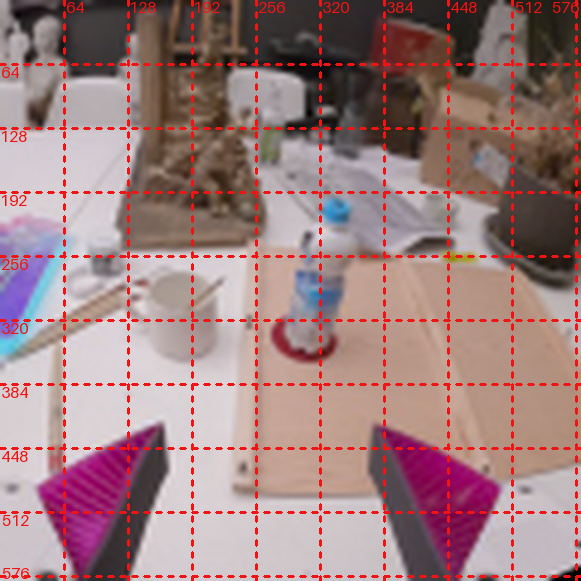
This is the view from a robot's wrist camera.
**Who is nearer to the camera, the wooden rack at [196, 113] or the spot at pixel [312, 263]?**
The spot at pixel [312, 263]

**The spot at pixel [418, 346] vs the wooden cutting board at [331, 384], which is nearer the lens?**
The wooden cutting board at [331, 384]

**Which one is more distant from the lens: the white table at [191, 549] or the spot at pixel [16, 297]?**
The spot at pixel [16, 297]

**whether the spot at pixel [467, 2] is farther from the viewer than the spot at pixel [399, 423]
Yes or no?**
Yes

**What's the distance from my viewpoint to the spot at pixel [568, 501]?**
411 mm

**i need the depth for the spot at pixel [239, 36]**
2218 mm

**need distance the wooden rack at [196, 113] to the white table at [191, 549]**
749 mm

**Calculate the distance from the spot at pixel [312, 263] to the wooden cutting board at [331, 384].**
162 mm

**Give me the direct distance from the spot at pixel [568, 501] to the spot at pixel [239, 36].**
2649 mm

